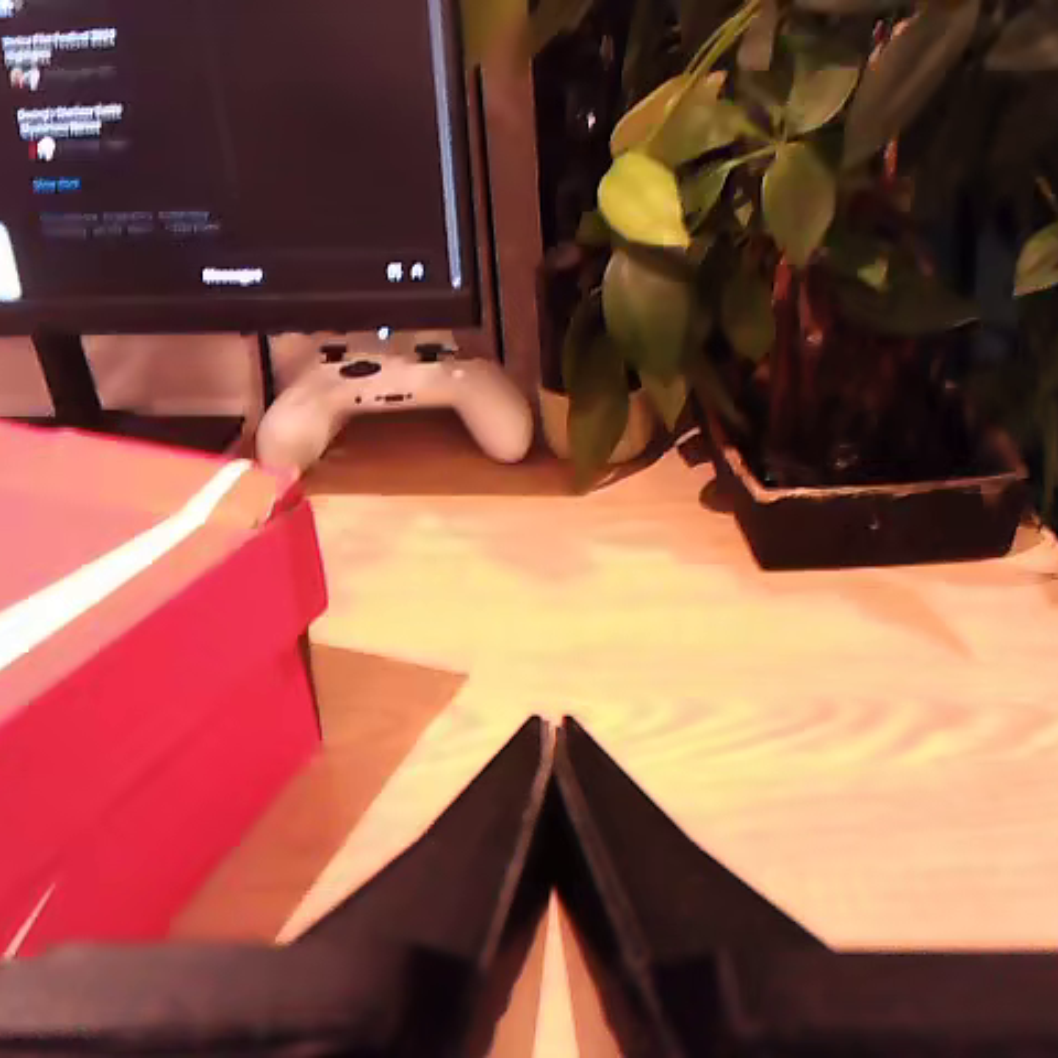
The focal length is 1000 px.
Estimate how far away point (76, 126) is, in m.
0.43
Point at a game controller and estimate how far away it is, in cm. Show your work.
Pixel: (349, 384)
Endpoints: (270, 408), (523, 398)
Span in pixels = √((523 - 270)² + (408 - 398)²) = 253 px
Physical span ≈ 14.7 cm
Distance from the camera = focal length × physical span / span in pixels = 1000 × 14.7 / 253 = 58.1 cm
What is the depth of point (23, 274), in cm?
46.5
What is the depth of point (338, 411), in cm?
58.7
